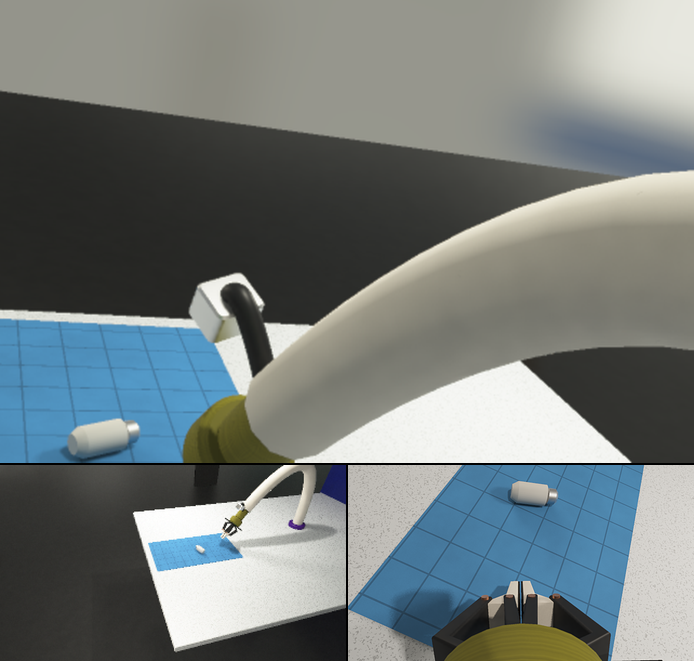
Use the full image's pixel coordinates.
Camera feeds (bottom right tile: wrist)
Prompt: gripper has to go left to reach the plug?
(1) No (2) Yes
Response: 1

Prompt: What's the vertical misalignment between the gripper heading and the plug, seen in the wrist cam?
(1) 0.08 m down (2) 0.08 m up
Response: 2

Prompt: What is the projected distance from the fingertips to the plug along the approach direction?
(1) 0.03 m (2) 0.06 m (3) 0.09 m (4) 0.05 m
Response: 3

